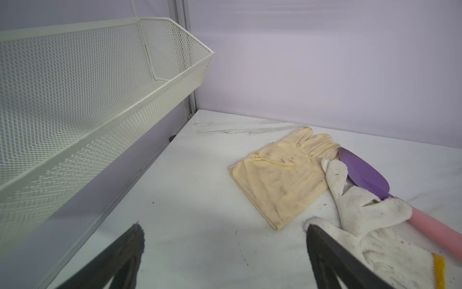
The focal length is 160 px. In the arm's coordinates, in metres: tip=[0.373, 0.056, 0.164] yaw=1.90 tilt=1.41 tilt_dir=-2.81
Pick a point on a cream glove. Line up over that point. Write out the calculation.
Cream glove: pixel (282, 175)
Where the gripper would land: below the picture
Offset right in the picture ≈ 0.109 m
Offset up in the picture ≈ 0.168 m
Picture right, in the arm's axes = (cos(yaw), sin(yaw)) = (cos(1.90), sin(1.90)) = (-0.323, 0.946)
Picture up, in the arm's axes = (-sin(yaw), cos(yaw)) = (-0.946, -0.323)
Move = offset right * picture right + offset up * picture up = 0.109 * (-0.323, 0.946) + 0.168 * (-0.946, -0.323) = (-0.194, 0.049) m
Target = tip + move = (0.373, 0.056) + (-0.194, 0.049) = (0.179, 0.105) m
Length of the move = sqrt((-0.194)^2 + 0.049^2) = 0.200 m
Lined up before the move (within 0.02 m)? 0.200 >= 0.02, so no
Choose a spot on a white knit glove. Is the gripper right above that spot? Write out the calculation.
White knit glove: pixel (362, 212)
Where the gripper would land: below the picture
Offset right in the picture ≈ 0.197 m
Offset up in the picture ≈ 0.084 m
Picture right, in the arm's axes = (cos(yaw), sin(yaw)) = (cos(1.90), sin(1.90)) = (-0.323, 0.946)
Picture up, in the arm's axes = (-sin(yaw), cos(yaw)) = (-0.946, -0.323)
Move = offset right * picture right + offset up * picture up = 0.197 * (-0.323, 0.946) + 0.084 * (-0.946, -0.323) = (-0.143, 0.159) m
Target = tip + move = (0.373, 0.056) + (-0.143, 0.159) = (0.230, 0.215) m
Length of the move = sqrt((-0.143)^2 + 0.159^2) = 0.214 m
Lined up (within 0.02 m)? 0.214 >= 0.02, so no
